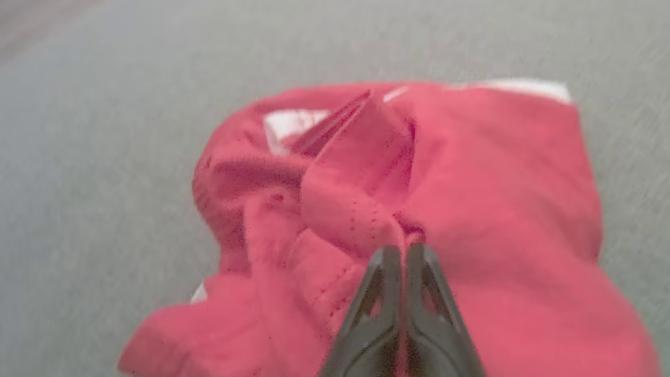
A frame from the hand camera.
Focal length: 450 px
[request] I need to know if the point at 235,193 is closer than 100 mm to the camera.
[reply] no
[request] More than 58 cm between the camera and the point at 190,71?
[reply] no
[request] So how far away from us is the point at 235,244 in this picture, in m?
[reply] 0.166 m from the camera.
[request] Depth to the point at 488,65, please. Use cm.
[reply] Roughly 25.9 cm.
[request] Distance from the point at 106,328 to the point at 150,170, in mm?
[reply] Approximately 99 mm.
